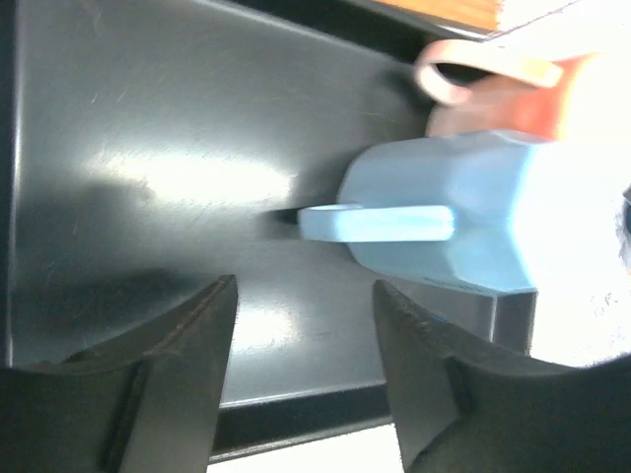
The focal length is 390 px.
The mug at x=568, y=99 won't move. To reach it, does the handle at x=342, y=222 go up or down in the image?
up
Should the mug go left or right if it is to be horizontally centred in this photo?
left
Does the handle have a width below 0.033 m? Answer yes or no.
yes
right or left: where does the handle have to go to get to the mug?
right
